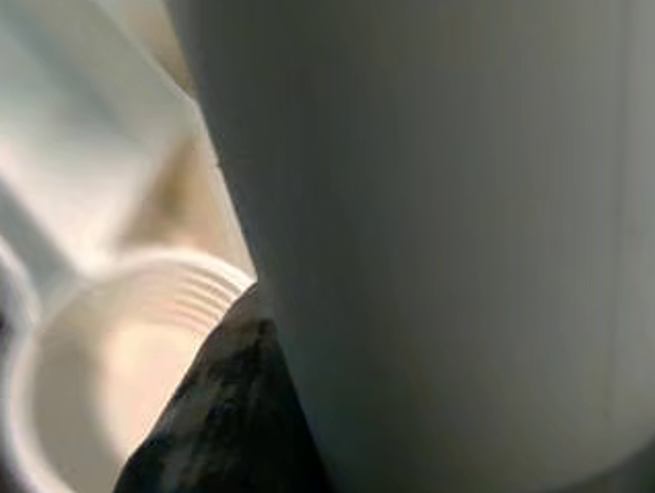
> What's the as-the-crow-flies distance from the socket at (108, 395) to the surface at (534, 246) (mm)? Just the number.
181
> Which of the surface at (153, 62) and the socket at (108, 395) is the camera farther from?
surface at (153, 62)
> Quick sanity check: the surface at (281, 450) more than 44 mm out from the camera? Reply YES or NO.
YES
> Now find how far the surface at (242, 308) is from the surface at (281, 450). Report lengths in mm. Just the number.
16
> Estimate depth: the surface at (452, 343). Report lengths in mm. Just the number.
55
